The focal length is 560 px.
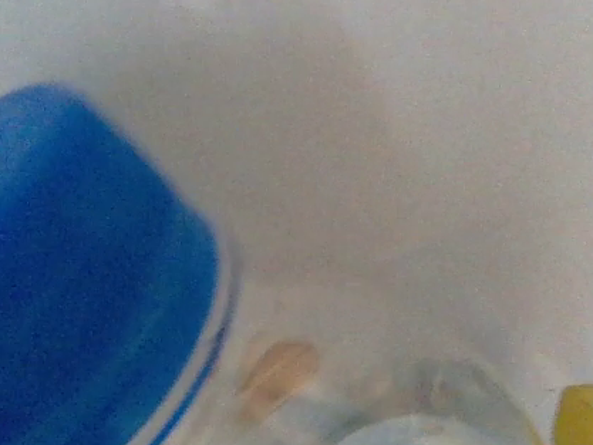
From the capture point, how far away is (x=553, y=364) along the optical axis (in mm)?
136

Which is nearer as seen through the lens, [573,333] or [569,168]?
[569,168]

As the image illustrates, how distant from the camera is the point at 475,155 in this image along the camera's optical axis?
0.306 ft

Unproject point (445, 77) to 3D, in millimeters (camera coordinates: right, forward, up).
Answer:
(23, 83, 22)

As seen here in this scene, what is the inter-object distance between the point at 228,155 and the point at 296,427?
0.207 feet

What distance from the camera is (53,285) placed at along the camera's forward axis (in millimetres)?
76

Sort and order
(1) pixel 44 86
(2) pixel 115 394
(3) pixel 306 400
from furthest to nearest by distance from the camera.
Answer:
1. (3) pixel 306 400
2. (2) pixel 115 394
3. (1) pixel 44 86

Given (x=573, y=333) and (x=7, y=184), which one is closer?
(x=7, y=184)

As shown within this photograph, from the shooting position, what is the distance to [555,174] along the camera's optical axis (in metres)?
0.102

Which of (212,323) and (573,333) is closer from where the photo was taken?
(212,323)

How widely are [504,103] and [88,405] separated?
81 millimetres

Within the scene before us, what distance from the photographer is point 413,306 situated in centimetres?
10.8

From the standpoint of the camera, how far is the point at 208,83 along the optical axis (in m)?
0.073

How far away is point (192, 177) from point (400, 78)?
0.109 feet

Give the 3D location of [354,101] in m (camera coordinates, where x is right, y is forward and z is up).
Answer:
(0.009, 0.081, 0.018)

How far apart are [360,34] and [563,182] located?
5.4 centimetres

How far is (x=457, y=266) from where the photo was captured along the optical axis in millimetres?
106

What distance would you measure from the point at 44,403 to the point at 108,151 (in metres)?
0.037

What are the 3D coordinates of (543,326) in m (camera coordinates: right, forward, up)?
(0.057, 0.126, -0.024)

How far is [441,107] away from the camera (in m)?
0.086

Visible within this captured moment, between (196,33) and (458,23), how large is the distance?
1.48 inches

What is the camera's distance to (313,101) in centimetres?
7.9

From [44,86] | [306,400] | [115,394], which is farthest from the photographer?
[306,400]
